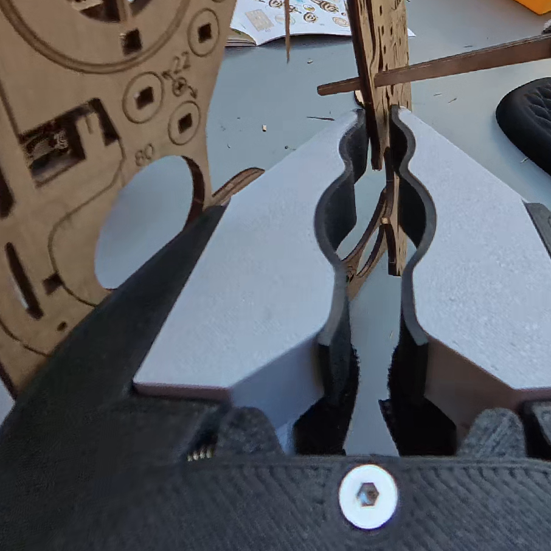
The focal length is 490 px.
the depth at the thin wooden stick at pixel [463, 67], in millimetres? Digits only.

128

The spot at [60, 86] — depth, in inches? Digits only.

2.5

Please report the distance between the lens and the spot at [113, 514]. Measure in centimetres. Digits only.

6.1

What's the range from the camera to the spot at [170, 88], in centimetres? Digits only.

7.7

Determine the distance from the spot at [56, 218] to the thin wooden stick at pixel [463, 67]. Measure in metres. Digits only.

0.113

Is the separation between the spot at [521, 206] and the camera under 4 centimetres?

No.

